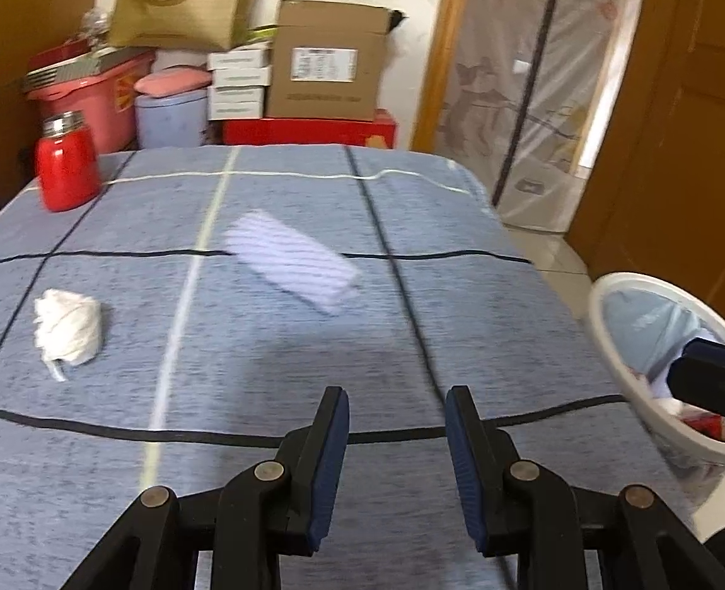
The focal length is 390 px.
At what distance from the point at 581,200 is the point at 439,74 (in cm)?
91.3

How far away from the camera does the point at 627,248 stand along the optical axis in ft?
3.500

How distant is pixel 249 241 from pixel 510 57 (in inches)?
49.62

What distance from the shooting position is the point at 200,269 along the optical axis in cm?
27.6

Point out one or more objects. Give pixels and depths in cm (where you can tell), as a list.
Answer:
- white bin [601,309]
- red jar [67,164]
- blue checked tablecloth [292,359]: 22.2 cm
- crumpled white tissue [68,328]: 17.8 cm
- white foam net sleeve [295,262]

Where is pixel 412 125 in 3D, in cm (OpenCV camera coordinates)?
(12.8, -45.8, 97.5)

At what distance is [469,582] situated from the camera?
128 millimetres

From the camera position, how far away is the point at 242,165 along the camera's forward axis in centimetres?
43.7

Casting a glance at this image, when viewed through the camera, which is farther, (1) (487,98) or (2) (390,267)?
(1) (487,98)

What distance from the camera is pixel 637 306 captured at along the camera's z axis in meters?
0.356

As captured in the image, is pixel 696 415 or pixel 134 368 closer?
pixel 134 368

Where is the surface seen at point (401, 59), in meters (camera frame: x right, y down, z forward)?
(0.086, -0.601, 0.854)

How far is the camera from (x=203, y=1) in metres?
0.545

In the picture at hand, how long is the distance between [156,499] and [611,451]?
0.226m

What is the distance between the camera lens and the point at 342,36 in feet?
2.207

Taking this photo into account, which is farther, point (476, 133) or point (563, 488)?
point (476, 133)

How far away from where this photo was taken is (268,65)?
27.24 inches

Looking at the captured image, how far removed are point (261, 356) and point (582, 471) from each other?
0.637 ft
